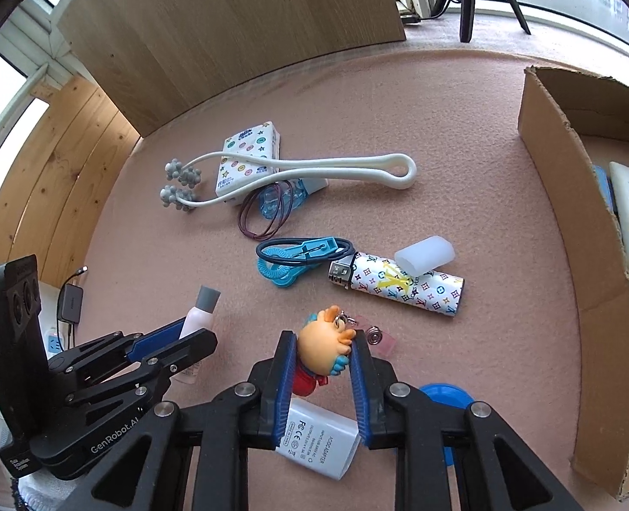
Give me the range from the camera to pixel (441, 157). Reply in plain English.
From the viewpoint of this photo, pixel (441, 157) is 17.6 cm away.
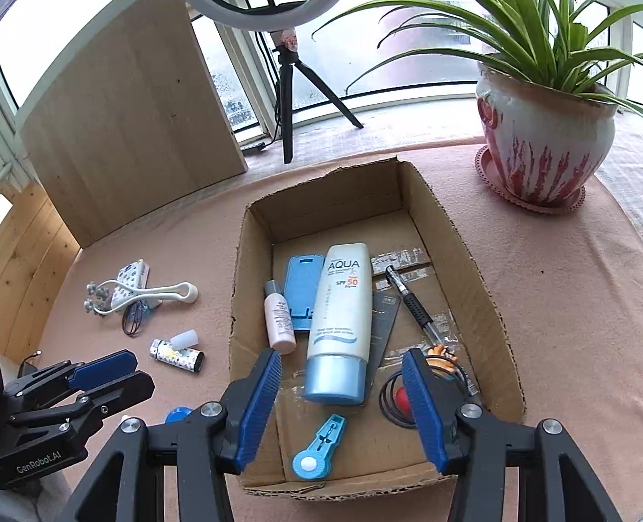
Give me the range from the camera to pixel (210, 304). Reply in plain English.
From the viewpoint of this photo, pixel (210, 304) is 30.6 cm away.
